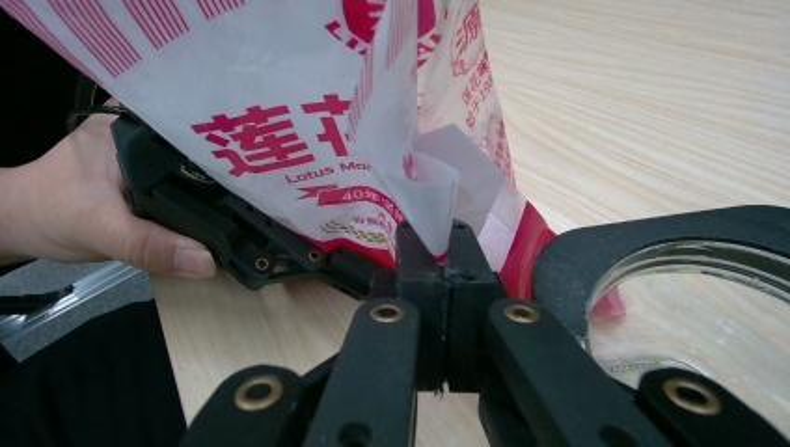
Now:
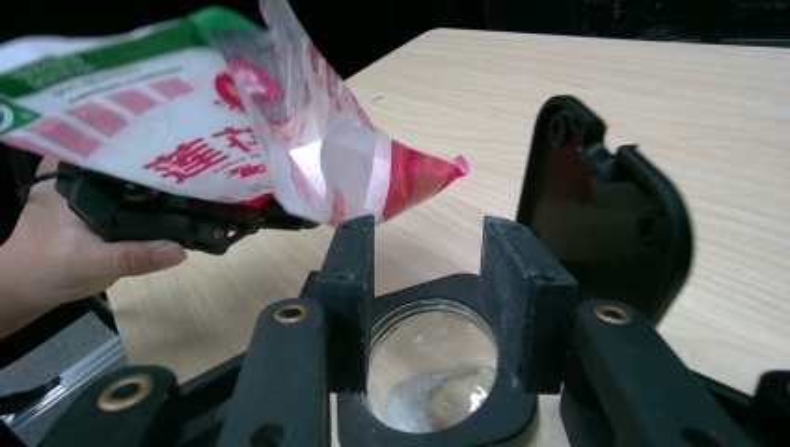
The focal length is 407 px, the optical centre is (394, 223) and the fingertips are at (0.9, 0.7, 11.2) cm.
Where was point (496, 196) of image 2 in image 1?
[652, 135]
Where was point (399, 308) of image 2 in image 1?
[642, 251]
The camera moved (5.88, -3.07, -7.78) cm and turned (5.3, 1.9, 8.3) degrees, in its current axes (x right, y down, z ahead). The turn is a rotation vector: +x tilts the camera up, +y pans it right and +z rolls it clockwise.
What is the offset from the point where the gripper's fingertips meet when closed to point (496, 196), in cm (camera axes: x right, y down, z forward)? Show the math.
Same point in image 1: (652, 135)
Lens distortion: small
With the camera's turn undone = (652, 135) rotated by (-5.3, -1.9, -8.3) degrees = (617, 141)
Parallax in x = 617 - 496 = 121 px
Pixels from centre = 617 - 394 = 223 px
Depth = (focal length · move right - pixels from centre · move ahead) / parallax = (407 · 5.88 - 223 · (-7.78)) / 121 = (2393.16 - (-1734.94)) / 121 = 4128.1 / 121 = 34.1 cm
Right of the camera = (x - centre x) · depth / focal length = (496 - 394) · 34.1 / 407 = 8.5 cm
Down from the camera = (y - centre y) · depth / focal length = (196 - 223) · 34.1 / 407 = -2.3 cm
From the fingertips = (right, down, depth) - fingertips = (8.5, -2.3, 34.1) - (0.9, 0.7, 11.2) = (7.6, -3.0, 22.9) cm
Between the fingers? no
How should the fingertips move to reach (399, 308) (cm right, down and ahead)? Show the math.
Same point in image 1: (642, 251)
Lens distortion: small
With the camera's turn undone = (642, 251) rotated by (-5.3, -1.9, -8.3) degrees = (630, 253)
Parallax in x = 630 - 399 = 231 px
Pixels from centre = 630 - 394 = 236 px
Depth = (focal length · move right - pixels from centre · move ahead) / parallax = (407 · 5.88 - 236 · (-7.78)) / 231 = (2393.16 - (-1836.08)) / 231 = 4229.24 / 231 = 18.3 cm
Right of the camera = (x - centre x) · depth / focal length = (399 - 394) · 18.3 / 407 = 0.2 cm
Down from the camera = (y - centre y) · depth / focal length = (308 - 223) · 18.3 / 407 = 3.8 cm
From the fingertips = (right, down, depth) - fingertips = (0.2, 3.8, 18.3) - (0.9, 0.7, 11.2) = (-0.7, 3.1, 7.1) cm
Between the fingers? no
